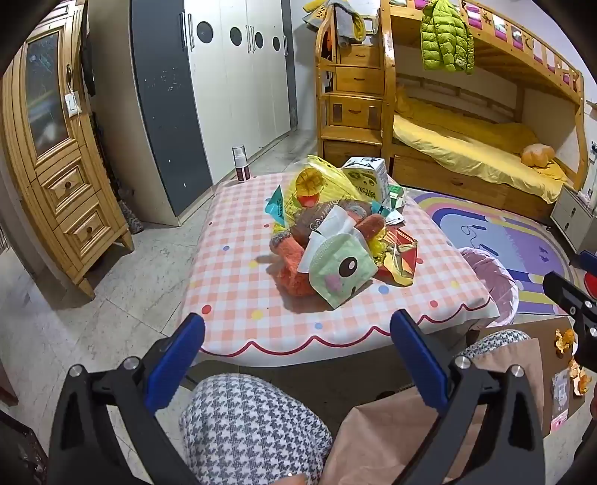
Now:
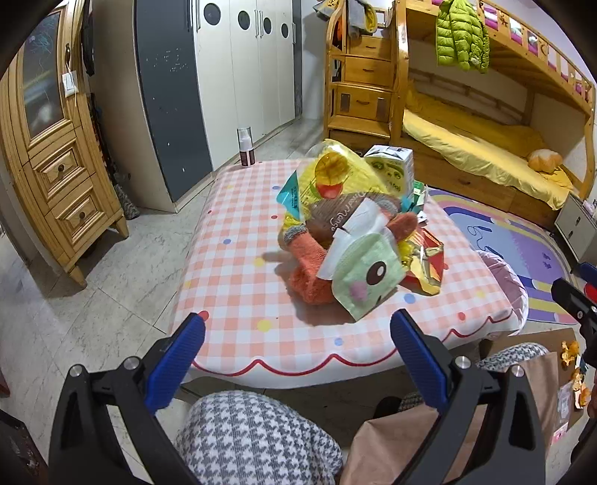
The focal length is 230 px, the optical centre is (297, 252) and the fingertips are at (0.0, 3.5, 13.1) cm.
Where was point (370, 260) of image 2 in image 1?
[341, 256]
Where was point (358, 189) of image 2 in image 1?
[333, 198]
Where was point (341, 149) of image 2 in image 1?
[318, 164]
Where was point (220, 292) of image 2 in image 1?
[220, 290]
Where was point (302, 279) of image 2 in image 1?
[287, 275]
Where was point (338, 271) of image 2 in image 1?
[313, 265]
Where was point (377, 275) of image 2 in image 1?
[349, 269]
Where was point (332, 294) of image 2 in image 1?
[310, 285]
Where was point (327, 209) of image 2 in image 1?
[307, 216]
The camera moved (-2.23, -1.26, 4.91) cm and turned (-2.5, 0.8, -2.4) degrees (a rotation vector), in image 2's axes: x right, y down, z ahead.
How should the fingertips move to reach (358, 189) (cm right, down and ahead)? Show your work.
Match in image 1: (333, 198)
Lens distortion: too large to triangulate
Depth by eye ≈ 24.2 cm
Right of the camera ≈ 6.8 cm
Down from the camera ≈ -6.9 cm
Offset = (right, down, depth) - fingertips = (6.8, -6.9, 24.2) - (0.0, 3.5, 13.1) = (6.8, -10.4, 11.1) cm
Between the fingers? no
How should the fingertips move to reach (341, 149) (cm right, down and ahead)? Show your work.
Match in image 1: (318, 164)
Lens distortion: too large to triangulate
Depth by eye ≈ 24.8 cm
Right of the camera ≈ 5.2 cm
Down from the camera ≈ -12.1 cm
Offset = (right, down, depth) - fingertips = (5.2, -12.1, 24.8) - (0.0, 3.5, 13.1) = (5.2, -15.6, 11.7) cm
Between the fingers? no
